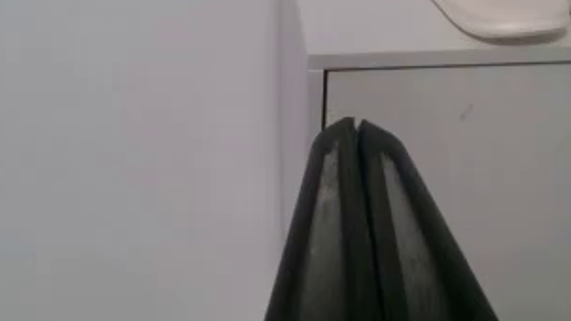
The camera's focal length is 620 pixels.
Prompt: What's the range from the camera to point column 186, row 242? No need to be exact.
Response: It's 27 in away.

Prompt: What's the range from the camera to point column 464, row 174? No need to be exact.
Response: It's 13 in away.

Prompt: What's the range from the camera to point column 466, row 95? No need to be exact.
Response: It's 12 in away.

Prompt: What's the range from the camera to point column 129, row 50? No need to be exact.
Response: It's 21 in away.

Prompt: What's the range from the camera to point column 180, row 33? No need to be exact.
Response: It's 21 in away.

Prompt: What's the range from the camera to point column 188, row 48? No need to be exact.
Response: It's 21 in away.

